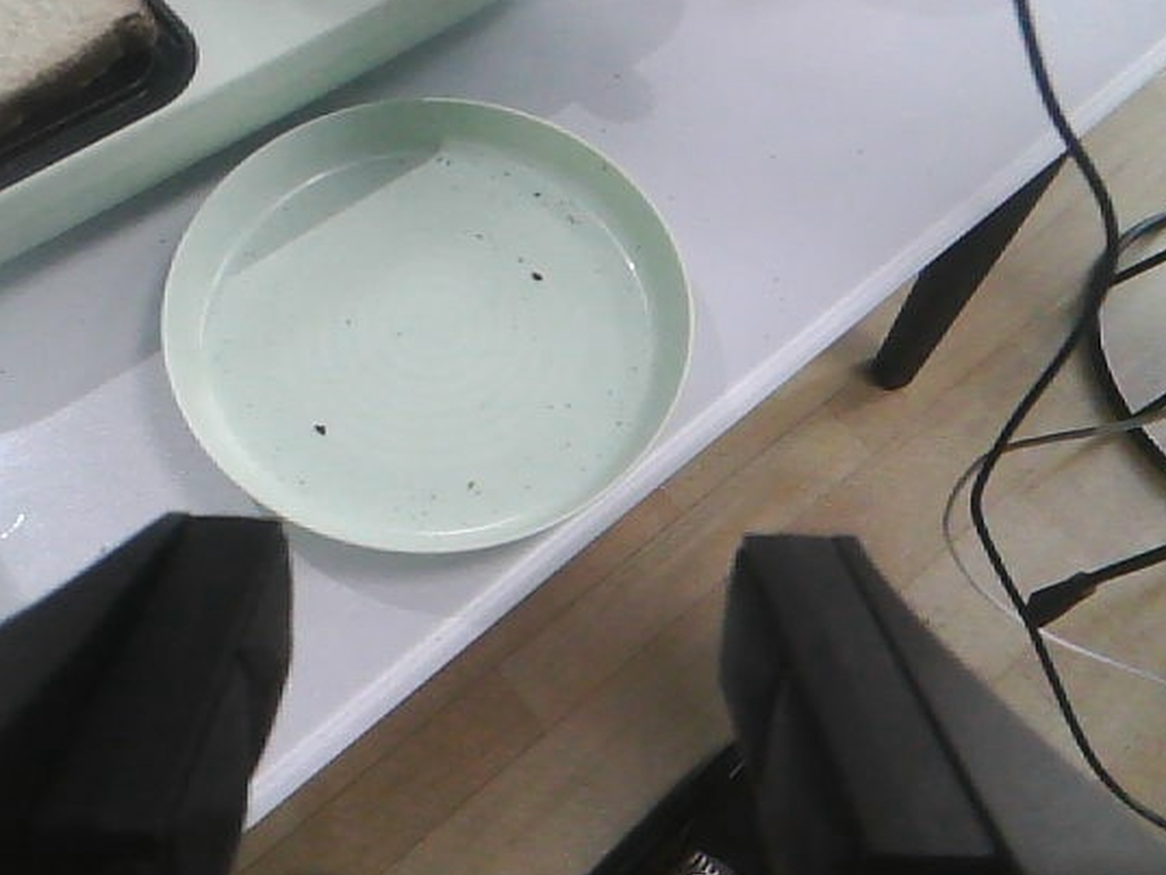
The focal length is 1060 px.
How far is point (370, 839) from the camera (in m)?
1.010
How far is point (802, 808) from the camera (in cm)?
8.7
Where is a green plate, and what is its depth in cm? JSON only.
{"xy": [428, 305], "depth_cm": 39.3}
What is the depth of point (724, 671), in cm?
11.4
